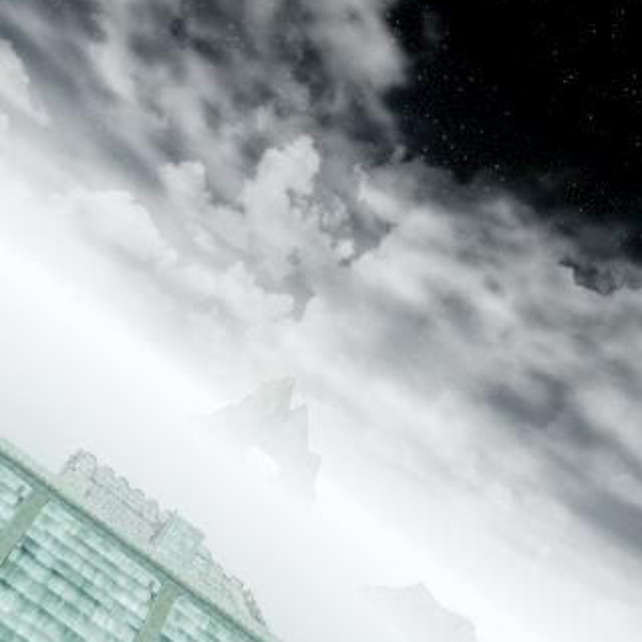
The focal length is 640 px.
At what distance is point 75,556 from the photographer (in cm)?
2204

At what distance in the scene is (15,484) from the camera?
22.0m

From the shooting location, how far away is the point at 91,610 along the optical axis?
21.4 m

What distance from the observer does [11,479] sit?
72.1ft

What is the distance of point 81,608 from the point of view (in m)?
21.2

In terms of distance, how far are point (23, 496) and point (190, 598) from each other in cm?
736

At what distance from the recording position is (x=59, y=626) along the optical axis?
20499mm

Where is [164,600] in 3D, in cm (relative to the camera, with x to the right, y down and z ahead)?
(-595, 1031, 2315)

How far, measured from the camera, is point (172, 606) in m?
23.3

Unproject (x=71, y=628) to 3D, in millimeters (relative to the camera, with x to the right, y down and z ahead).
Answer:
(-8558, 10461, 20702)

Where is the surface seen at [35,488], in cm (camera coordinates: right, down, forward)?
(-1068, 623, 2231)

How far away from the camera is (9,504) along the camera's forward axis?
2150 centimetres

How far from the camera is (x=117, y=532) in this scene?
23326mm
